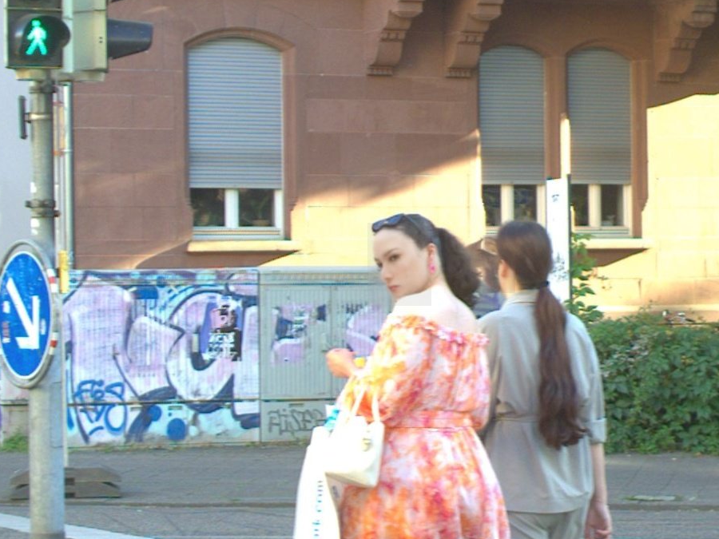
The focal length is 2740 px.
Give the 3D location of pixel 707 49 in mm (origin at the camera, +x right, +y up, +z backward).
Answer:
(4038, 2544, -31793)

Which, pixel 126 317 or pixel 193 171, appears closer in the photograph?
pixel 126 317

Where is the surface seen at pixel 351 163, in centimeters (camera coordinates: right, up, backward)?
(-10, 117, -3030)

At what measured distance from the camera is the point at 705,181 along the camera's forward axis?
1268 inches

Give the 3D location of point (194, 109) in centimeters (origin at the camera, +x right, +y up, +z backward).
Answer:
(-178, 171, -2956)

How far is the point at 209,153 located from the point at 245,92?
843mm

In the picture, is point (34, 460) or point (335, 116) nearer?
point (34, 460)

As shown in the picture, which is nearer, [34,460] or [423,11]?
[34,460]

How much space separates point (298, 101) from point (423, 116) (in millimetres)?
1478

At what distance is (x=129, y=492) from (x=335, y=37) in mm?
10425

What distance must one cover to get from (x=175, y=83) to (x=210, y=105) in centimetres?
55

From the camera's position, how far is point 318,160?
3019 cm

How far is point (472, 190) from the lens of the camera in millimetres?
30947

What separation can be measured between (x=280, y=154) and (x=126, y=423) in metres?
6.23

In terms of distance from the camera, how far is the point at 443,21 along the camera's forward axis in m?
30.8

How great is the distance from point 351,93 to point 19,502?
34.6 feet

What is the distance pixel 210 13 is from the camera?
29638mm

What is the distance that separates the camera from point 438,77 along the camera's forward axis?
30.8 m

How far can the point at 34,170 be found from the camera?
94.9ft

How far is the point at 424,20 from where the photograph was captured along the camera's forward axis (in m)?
30.0

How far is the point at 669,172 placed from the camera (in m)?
32.1
